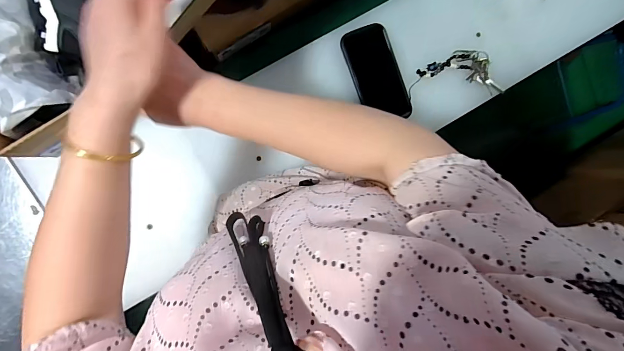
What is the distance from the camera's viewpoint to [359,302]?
0.208 meters

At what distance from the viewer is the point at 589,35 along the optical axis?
0.620 m

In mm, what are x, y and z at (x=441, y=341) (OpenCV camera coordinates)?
(67, 86, 175)

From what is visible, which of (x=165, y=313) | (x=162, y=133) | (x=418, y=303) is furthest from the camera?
(x=162, y=133)

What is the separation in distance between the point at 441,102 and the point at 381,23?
0.171m

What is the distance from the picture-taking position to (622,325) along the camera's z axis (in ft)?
0.485

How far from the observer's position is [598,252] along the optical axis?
0.620 feet

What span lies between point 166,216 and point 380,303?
0.449 meters

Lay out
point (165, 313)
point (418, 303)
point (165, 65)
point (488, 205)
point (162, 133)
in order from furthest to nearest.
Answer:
point (162, 133)
point (165, 65)
point (165, 313)
point (488, 205)
point (418, 303)

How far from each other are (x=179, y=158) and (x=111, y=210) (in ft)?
0.869

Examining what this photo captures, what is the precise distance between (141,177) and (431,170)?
44.5 centimetres

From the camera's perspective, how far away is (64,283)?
27.2 cm

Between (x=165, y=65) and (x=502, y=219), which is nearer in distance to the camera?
(x=502, y=219)

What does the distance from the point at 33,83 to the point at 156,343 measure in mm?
393

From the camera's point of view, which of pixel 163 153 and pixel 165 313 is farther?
pixel 163 153

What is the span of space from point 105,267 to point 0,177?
392mm

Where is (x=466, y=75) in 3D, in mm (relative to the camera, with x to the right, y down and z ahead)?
(273, -178, 597)

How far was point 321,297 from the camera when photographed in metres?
0.224

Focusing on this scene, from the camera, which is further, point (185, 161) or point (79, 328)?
point (185, 161)

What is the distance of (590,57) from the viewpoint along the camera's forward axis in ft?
4.693

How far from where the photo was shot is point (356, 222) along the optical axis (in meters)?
0.250

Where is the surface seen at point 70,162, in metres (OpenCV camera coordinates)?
(-0.197, -0.010, 0.274)

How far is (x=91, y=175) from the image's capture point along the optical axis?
10.99 inches
